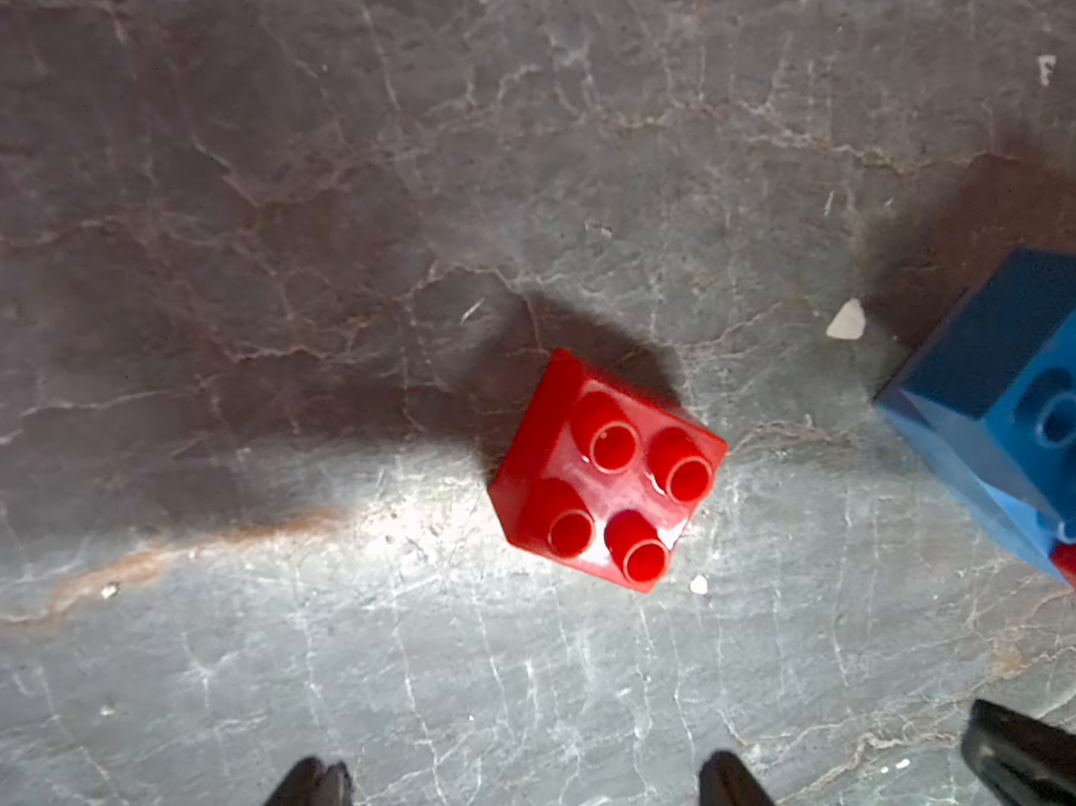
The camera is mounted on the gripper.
Operator: Does the red square located at column 606, row 477 surpass 0.015 m in width?
Robot: yes
